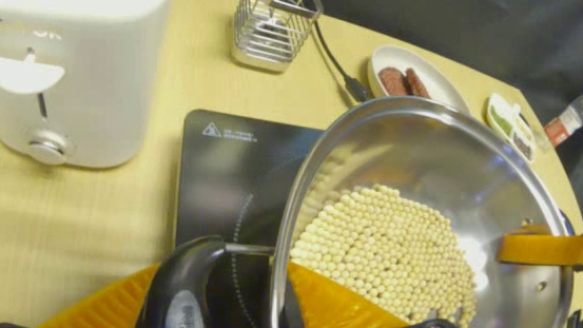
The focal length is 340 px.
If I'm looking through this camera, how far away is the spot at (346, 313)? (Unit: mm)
104mm
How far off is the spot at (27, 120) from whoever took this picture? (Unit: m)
0.167m
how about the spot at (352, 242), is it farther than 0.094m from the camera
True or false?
true
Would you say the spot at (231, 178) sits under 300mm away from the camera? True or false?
true
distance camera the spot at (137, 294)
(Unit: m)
0.105m
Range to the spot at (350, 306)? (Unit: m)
0.109m
